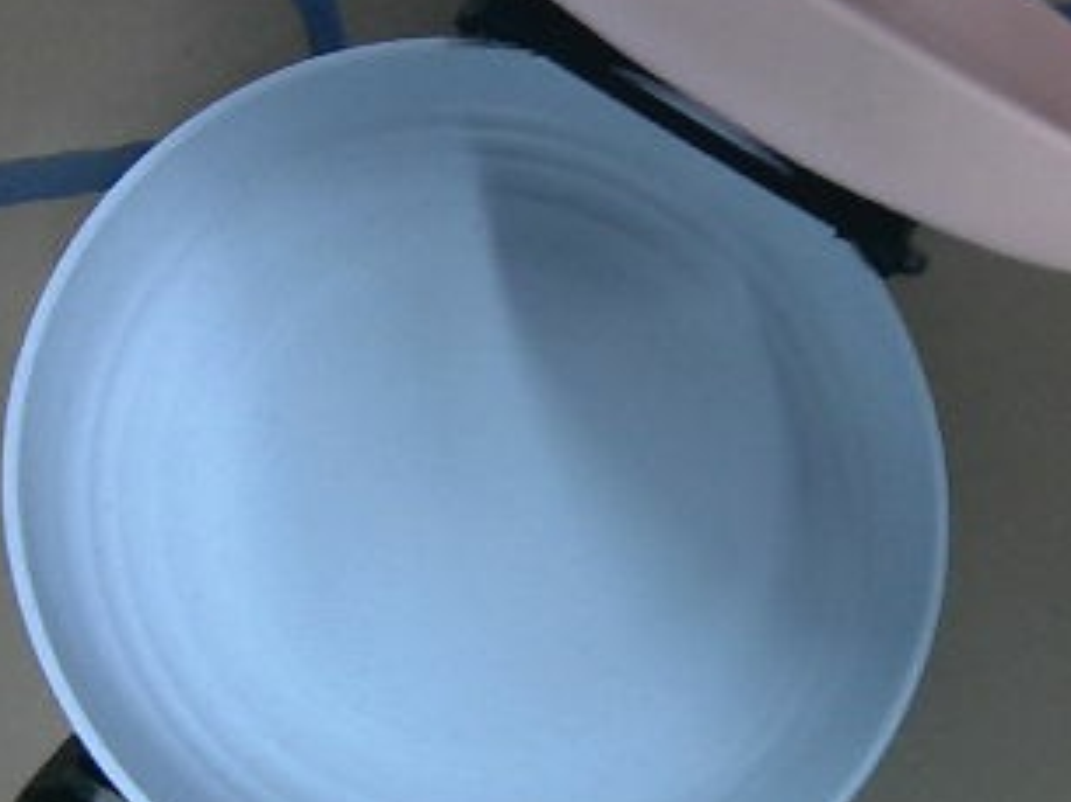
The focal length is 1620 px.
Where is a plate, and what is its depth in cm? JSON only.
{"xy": [474, 467], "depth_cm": 37.9}
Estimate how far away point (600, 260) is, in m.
0.378
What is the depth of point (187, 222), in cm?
33.9
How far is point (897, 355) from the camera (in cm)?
37.3
